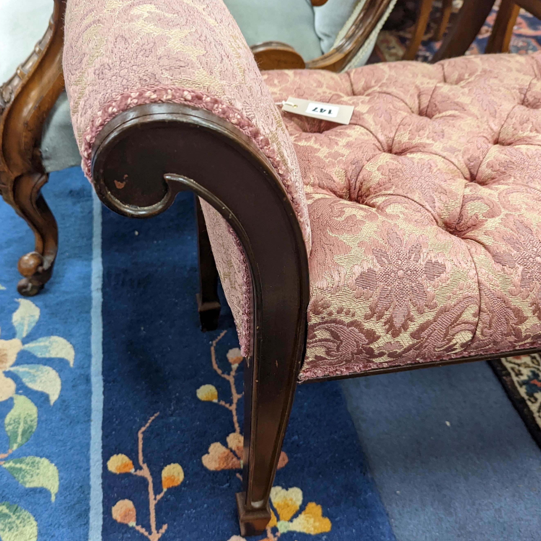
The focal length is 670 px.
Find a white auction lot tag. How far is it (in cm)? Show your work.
Location: (319, 110)
Endpoints: (281, 103), (350, 115)
Size in pixels = √((350 − 281)² + (115 − 103)²) = 70 px
Actual size ≈ 9.9 cm
Distance from the camera = focal length × actual size ÷ size in pixels = 670 × 9.9 ÷ 70 = 94.8 cm
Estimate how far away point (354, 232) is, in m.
0.734
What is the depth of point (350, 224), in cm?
74.4
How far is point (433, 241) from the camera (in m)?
0.744
